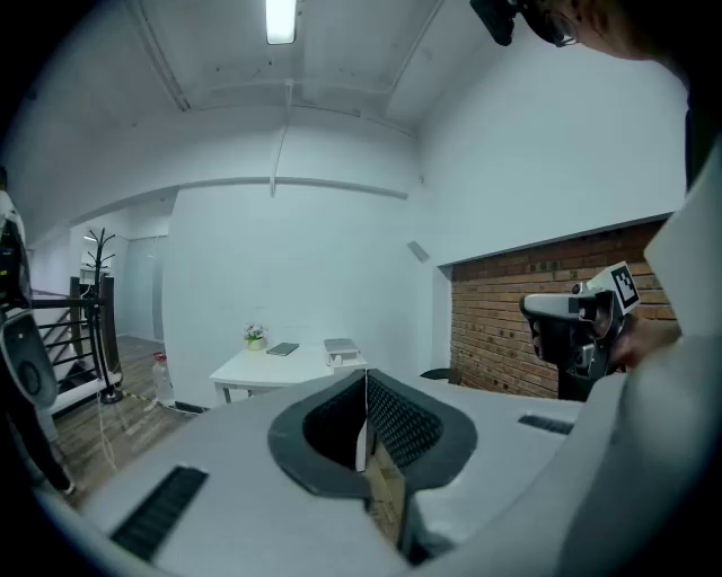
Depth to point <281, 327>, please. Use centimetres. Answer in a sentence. The distance from the camera to point <281, 327> is 126.3 centimetres.
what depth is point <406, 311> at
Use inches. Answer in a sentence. Point <406, 311> sits 60.5 inches from the camera.
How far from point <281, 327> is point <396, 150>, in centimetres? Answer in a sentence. Point <281, 327> lies at a distance from point <396, 150> of about 207.2 centimetres.
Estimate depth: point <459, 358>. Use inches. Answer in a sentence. From where the picture was taken, point <459, 358> is about 51.2 inches away.
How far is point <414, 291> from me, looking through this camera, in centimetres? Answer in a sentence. The z-distance from the camera to point <414, 291> is 156.5 centimetres.
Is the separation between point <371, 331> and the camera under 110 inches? yes
